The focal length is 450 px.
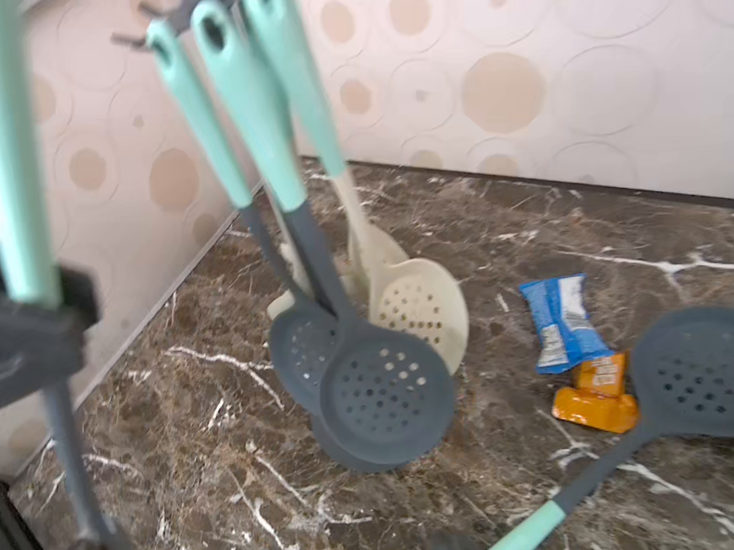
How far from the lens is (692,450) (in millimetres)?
432

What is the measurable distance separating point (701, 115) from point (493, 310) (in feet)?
0.94

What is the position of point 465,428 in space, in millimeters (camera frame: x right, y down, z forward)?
(93, 144, 475)

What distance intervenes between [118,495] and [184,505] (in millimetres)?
100

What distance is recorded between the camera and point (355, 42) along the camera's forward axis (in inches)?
27.50

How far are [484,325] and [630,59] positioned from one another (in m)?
0.31

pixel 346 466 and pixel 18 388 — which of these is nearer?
pixel 18 388

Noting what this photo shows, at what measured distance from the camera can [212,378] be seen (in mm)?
579

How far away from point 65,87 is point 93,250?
222 millimetres

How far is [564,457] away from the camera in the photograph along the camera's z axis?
0.44 meters

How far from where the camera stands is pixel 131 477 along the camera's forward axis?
0.51 meters

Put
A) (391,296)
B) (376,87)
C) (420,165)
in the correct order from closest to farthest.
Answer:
(391,296)
(376,87)
(420,165)

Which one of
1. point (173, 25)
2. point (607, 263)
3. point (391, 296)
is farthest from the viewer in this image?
point (607, 263)

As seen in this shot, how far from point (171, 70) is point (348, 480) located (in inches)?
15.41

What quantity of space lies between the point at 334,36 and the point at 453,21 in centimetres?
18.2

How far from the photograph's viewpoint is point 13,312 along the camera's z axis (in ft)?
0.31

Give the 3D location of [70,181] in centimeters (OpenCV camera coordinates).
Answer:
(-43.3, -13.1, 59.3)

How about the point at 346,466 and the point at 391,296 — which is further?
the point at 346,466

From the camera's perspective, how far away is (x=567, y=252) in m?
0.59

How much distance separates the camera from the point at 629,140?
0.63 meters

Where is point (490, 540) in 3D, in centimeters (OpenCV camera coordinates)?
(10.1, 21.3, 40.8)

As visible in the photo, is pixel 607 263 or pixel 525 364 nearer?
pixel 525 364

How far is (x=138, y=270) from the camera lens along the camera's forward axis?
0.72 m
